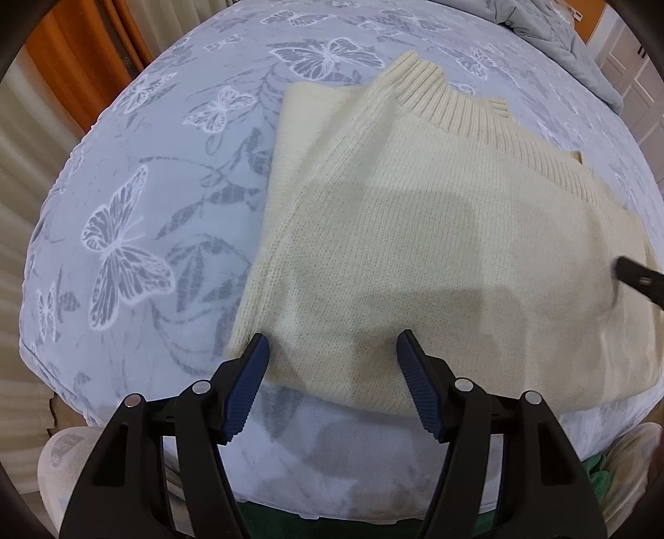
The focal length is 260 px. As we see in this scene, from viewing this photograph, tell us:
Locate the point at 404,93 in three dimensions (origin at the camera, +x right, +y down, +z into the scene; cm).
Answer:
(5.4, -13.2, 15.3)

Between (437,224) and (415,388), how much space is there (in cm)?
8.9

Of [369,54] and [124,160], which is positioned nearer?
[124,160]

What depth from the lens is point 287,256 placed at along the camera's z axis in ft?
0.392

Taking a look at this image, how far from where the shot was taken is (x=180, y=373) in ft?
0.417

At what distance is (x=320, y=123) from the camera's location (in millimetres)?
150

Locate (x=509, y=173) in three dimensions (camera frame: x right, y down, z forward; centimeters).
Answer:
(13.2, -7.1, 14.6)

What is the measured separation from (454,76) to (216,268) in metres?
0.344

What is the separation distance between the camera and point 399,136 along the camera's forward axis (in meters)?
0.148

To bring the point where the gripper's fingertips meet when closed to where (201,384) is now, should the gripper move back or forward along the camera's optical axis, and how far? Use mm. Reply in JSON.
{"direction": "back", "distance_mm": 59}

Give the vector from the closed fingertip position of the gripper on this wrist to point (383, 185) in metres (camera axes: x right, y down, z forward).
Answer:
(0.030, -0.082, 0.007)

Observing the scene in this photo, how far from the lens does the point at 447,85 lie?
0.524 ft

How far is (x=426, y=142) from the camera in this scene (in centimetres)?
14.9

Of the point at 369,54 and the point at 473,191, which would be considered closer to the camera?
the point at 473,191

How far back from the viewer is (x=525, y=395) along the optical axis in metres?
0.060

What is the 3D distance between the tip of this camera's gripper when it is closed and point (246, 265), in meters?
0.066

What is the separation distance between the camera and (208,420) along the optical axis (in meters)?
0.060

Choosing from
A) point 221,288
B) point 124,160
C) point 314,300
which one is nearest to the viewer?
point 314,300

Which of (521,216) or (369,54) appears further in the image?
(369,54)

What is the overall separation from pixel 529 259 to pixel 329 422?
6.32 inches

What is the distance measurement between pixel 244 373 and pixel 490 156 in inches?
8.01

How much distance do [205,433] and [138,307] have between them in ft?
0.429

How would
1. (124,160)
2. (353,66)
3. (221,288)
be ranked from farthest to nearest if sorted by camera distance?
(353,66) > (124,160) > (221,288)

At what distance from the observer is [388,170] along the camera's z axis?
140 millimetres

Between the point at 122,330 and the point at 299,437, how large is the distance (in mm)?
139

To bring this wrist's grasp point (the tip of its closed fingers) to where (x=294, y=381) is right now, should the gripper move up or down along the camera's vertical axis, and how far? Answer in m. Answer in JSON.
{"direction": "down", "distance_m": 0.022}

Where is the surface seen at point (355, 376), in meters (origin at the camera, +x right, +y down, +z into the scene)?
(0.012, 0.053, 0.118)
